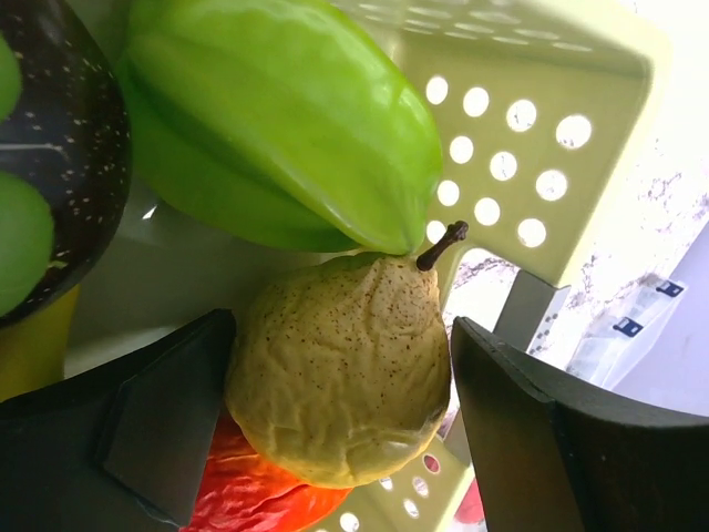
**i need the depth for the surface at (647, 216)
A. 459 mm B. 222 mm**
A

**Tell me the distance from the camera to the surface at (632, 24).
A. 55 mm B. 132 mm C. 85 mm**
C

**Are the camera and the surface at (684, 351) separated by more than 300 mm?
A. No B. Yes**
B

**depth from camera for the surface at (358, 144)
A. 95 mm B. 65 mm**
A

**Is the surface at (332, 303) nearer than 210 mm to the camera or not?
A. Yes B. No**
A

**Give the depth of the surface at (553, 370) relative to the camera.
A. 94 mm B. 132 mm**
A

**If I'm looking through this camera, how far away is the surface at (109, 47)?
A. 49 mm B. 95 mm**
B

